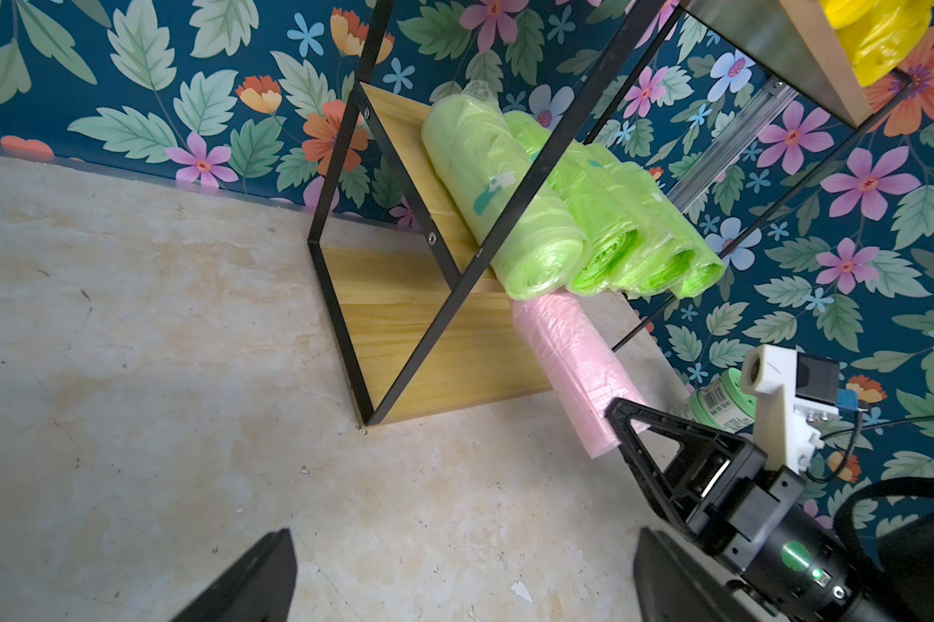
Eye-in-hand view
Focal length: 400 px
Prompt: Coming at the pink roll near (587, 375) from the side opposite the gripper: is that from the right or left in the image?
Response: right

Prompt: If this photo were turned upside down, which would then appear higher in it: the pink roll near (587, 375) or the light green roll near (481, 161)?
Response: the pink roll

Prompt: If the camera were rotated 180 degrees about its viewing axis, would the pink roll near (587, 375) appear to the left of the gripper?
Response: yes

